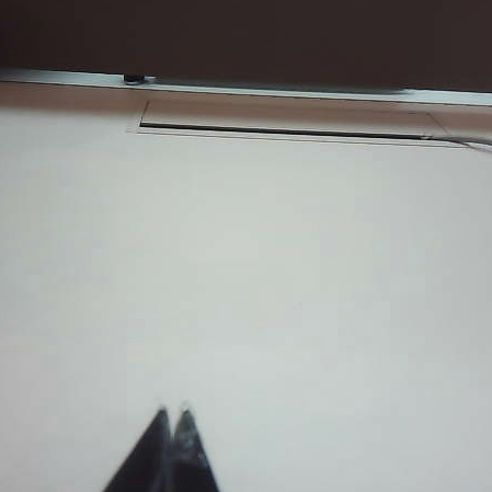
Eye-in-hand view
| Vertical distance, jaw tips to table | 140 mm |
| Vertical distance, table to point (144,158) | 0 mm |
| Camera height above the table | 225 mm |
